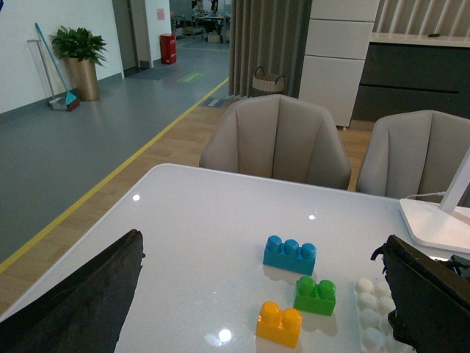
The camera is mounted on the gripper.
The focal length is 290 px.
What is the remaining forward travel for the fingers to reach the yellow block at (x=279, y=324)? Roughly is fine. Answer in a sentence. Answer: The forward offset of the yellow block at (x=279, y=324) from the gripper's fingertips along the approach axis is 7 inches.
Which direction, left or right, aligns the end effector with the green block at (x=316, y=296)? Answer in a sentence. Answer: Aligning the TCP with the green block at (x=316, y=296) requires a shift to the right.
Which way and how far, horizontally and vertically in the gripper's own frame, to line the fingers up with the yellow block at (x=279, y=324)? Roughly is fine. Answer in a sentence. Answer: To line the gripper up with the yellow block at (x=279, y=324) in its own frame, it should move 2 inches to the right and 13 inches down.
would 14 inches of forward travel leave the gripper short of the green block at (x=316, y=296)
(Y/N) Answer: N.
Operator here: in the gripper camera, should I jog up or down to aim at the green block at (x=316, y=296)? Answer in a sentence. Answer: In the camera picture, the jaws need to travel toward the green block at (x=316, y=296) by going down.
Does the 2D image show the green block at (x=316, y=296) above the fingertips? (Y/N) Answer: N.
